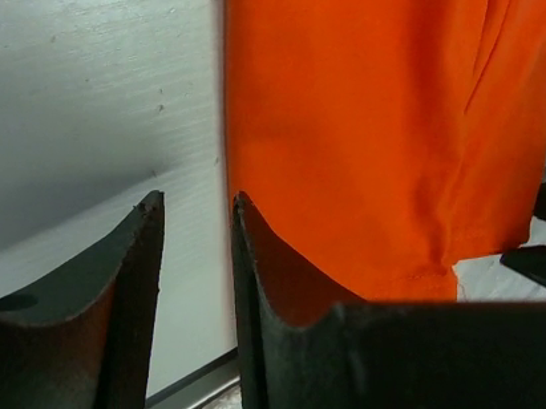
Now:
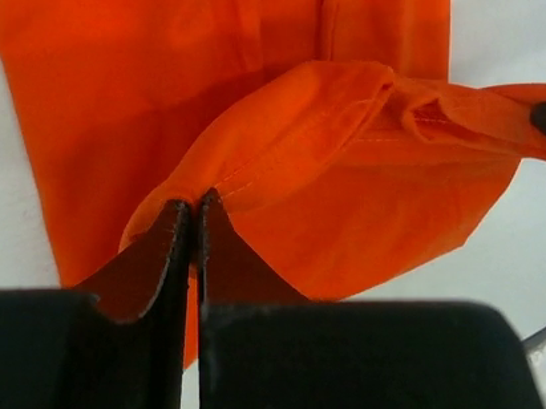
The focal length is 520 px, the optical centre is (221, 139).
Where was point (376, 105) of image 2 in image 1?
moved
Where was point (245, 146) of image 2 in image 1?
moved
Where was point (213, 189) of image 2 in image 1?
moved
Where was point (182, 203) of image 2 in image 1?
on the gripper
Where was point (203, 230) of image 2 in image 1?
on the gripper
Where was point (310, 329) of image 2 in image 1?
on the gripper
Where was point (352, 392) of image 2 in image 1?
on the gripper
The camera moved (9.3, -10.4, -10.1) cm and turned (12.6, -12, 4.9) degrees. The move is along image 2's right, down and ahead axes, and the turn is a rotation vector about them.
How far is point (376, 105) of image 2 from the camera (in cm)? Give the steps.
In image 1: it moved, so can't triangulate
Depth by eye ≈ 18.4 cm
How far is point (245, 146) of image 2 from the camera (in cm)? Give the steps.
In image 1: it moved, so can't triangulate
Depth by eye ≈ 15.9 cm
